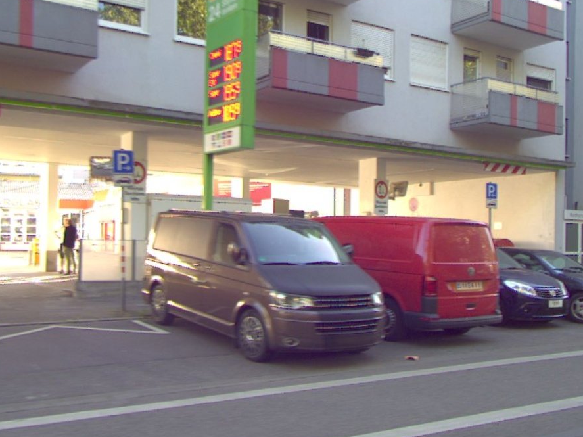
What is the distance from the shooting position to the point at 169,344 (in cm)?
866

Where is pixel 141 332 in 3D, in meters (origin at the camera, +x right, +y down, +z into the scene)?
(-2.22, 1.62, 9.35)

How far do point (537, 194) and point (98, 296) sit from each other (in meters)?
16.7

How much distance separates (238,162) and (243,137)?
11.3 metres

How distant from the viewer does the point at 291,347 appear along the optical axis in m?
8.88

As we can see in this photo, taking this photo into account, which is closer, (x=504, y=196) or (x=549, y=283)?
(x=549, y=283)

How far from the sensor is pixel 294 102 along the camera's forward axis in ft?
55.4

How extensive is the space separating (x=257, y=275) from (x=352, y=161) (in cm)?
1468

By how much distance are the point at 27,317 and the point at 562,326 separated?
928 cm

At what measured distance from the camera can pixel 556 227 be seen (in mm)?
23495

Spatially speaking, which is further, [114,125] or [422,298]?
[114,125]

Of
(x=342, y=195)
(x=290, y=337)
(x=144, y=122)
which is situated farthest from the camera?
(x=342, y=195)

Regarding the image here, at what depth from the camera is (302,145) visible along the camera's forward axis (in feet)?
60.6

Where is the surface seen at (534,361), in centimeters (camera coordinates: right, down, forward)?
(305, 174, 847)

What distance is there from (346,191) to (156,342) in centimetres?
2471

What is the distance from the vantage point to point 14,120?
570 inches

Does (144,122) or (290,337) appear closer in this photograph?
(290,337)

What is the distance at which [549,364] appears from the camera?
27.0 feet

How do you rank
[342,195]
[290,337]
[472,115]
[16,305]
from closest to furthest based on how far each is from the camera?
[290,337] → [16,305] → [472,115] → [342,195]

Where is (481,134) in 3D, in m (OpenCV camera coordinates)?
(5.95, -2.55, 21.23)

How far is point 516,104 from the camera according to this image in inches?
782

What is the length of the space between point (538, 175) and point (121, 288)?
15.9m

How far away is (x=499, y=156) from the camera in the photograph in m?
21.5
